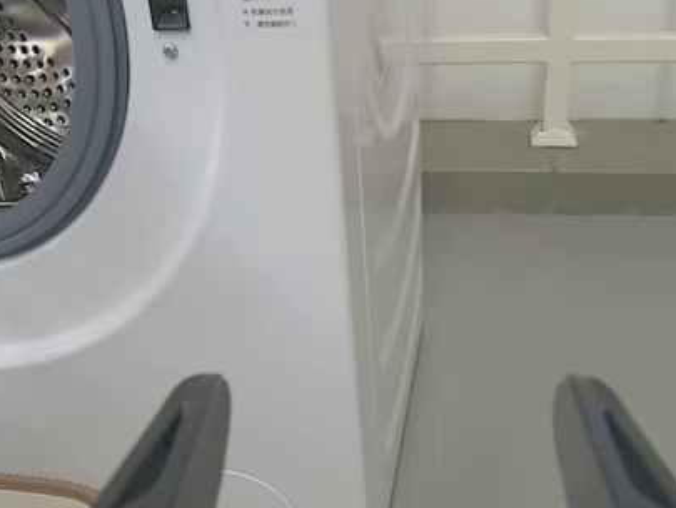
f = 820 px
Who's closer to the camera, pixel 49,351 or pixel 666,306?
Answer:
pixel 49,351
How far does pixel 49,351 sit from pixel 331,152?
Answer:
10.2in
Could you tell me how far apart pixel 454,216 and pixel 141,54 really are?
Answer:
33.8in
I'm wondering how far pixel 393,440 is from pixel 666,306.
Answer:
18.4in
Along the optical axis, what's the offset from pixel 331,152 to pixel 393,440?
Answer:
10.0in
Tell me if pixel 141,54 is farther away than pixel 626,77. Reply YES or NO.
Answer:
NO
